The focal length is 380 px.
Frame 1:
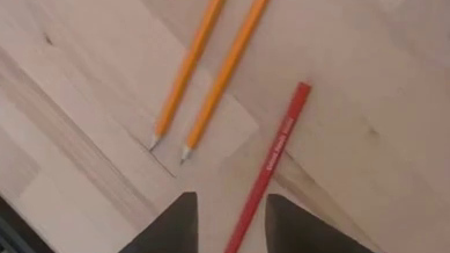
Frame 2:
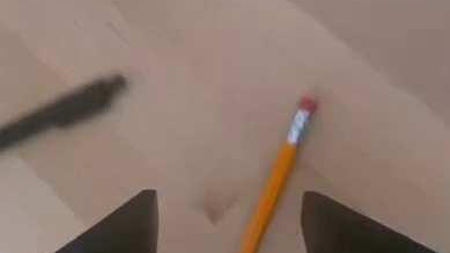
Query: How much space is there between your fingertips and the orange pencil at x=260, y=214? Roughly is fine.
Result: Approx. 5 cm
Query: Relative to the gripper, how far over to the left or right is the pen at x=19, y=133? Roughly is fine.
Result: 10 cm to the left
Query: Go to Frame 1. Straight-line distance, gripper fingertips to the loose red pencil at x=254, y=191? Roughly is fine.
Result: Approx. 13 cm
